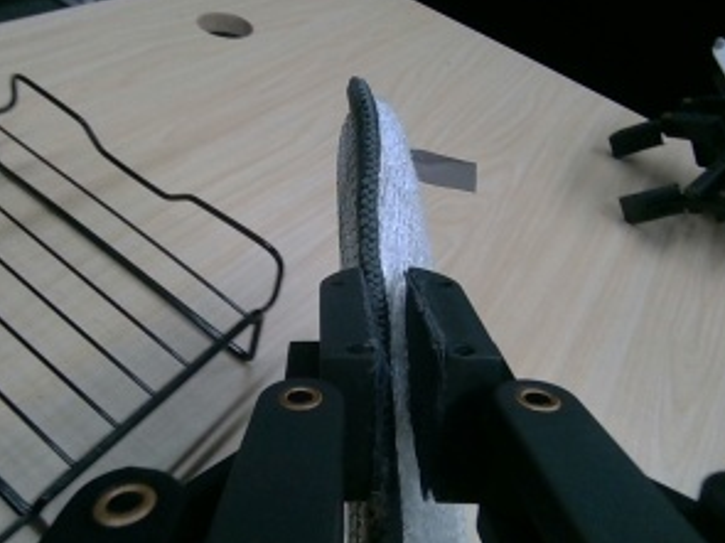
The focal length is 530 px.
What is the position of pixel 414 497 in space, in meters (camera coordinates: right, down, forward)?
(0.008, 0.037, 0.088)

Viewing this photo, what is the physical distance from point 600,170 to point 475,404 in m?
0.449

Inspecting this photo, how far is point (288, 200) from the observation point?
339 mm

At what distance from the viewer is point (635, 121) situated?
55.9cm

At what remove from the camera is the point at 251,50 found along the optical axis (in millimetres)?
452

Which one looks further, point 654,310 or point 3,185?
point 654,310

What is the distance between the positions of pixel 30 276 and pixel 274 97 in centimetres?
23.2

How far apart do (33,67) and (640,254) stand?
0.458 meters

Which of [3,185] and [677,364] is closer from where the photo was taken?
[3,185]

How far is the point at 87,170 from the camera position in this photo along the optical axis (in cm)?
30.9

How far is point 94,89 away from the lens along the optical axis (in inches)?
14.29

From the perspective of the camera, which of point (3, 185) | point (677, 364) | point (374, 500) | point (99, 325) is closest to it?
point (374, 500)

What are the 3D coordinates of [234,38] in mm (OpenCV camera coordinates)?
(-119, -216, 488)

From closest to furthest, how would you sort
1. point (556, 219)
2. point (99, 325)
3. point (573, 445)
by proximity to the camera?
point (573, 445), point (99, 325), point (556, 219)

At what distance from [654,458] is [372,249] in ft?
0.811

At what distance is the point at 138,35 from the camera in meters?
0.424

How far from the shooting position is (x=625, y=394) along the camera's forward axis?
30.8 centimetres

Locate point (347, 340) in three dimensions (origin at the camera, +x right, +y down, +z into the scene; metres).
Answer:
(-0.002, 0.011, 0.083)

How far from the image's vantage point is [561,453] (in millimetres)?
61

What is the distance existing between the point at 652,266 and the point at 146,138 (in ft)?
1.207

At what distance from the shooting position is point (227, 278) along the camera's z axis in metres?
0.284

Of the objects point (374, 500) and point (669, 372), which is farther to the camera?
point (669, 372)

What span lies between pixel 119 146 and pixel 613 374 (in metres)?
0.332
